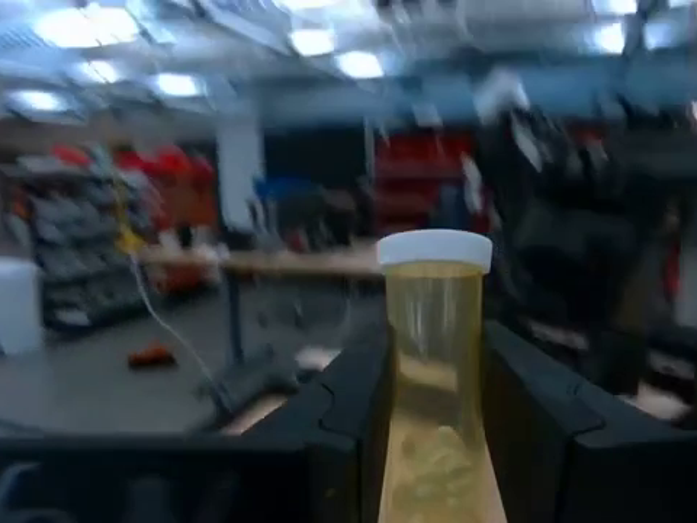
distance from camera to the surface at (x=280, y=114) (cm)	468
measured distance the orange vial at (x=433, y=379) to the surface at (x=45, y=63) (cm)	570
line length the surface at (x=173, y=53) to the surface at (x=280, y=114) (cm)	114
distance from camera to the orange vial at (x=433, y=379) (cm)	10
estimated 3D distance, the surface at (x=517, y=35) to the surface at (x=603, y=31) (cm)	71
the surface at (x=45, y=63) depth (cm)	467
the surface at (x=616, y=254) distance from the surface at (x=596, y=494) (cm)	27
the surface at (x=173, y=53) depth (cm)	464
